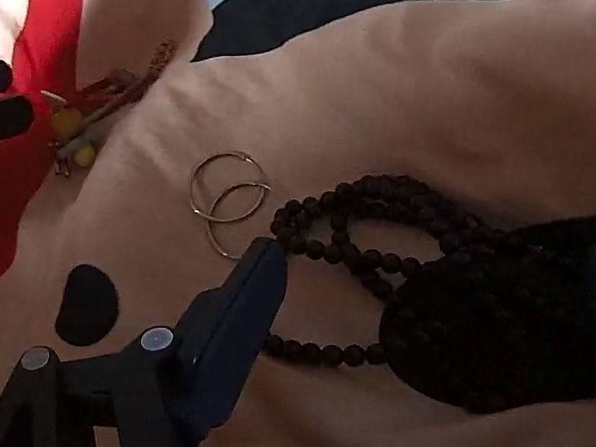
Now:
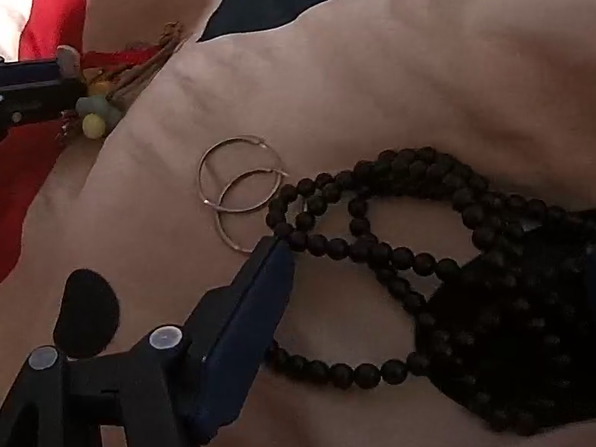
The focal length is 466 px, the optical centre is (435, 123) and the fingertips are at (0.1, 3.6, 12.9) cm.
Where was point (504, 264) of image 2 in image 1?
[471, 262]
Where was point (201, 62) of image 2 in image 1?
[194, 81]
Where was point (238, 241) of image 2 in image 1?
[226, 248]
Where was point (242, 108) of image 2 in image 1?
[232, 125]
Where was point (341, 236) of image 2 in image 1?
[320, 239]
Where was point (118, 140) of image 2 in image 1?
[115, 147]
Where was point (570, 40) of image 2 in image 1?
[528, 72]
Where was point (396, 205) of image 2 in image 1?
[373, 223]
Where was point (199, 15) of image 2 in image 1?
[192, 36]
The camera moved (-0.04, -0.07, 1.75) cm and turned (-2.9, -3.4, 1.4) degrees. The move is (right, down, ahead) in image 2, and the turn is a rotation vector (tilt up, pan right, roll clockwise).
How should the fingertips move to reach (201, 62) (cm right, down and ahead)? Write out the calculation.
Match in image 1: (194, 81)
Lens distortion: too large to triangulate
Depth by eye ≈ 16.2 cm
Right of the camera ≈ -9.0 cm
Down from the camera ≈ -2.4 cm
From the fingertips = (right, down, depth) − fingertips = (-9.0, -2.4, 16.2) − (0.1, 3.6, 12.9) = (-9.1, -6.0, 3.3) cm
Is that point where the fingertips would close? no
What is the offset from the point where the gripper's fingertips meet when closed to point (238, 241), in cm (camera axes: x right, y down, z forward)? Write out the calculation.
Match in image 1: (226, 248)
Lens distortion: too large to triangulate
Depth by eye ≈ 13.3 cm
Right of the camera ≈ -6.1 cm
Down from the camera ≈ 3.7 cm
From the fingertips = (right, down, depth) − fingertips = (-6.1, 3.7, 13.3) − (0.1, 3.6, 12.9) = (-6.2, 0.1, 0.4) cm
Is that point where the fingertips would close? no
